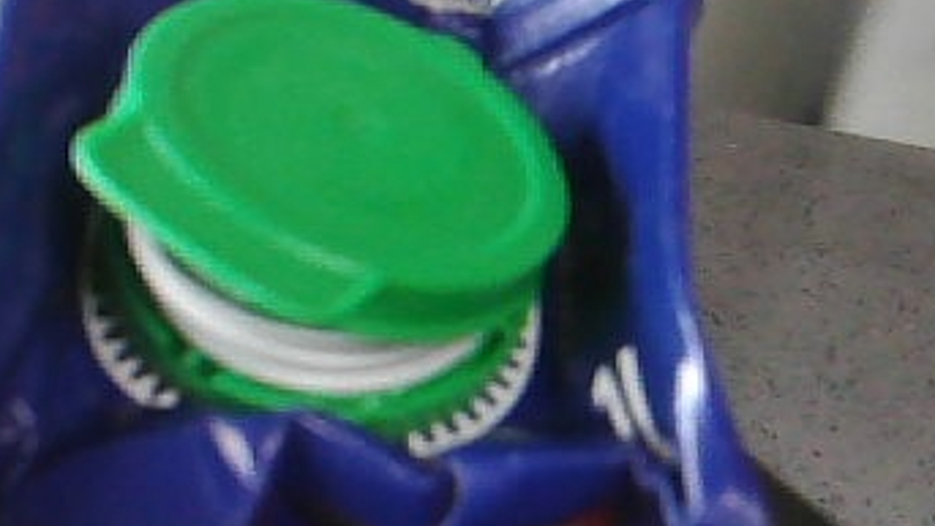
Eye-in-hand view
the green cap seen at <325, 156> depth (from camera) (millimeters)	80
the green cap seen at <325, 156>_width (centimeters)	2.7
